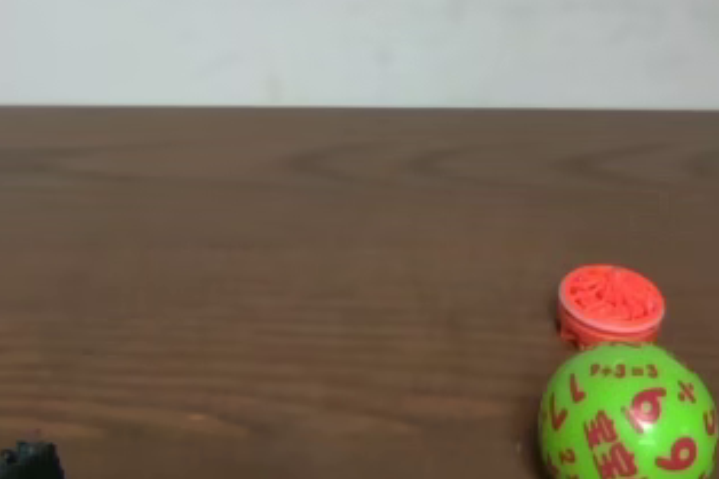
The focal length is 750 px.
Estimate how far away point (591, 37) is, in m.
0.59
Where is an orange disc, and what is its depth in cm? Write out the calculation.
Pixel: (607, 296)
Edge pixels: (557, 305), (665, 305)
Size in the image = 665 - 557 = 108 px
True size ~ 5.3 cm
Distance = focal length * true size / size in the image = 750 * 5.3 / 108 = 36.8 cm
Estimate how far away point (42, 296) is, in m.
0.40
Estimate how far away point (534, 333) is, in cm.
38.3
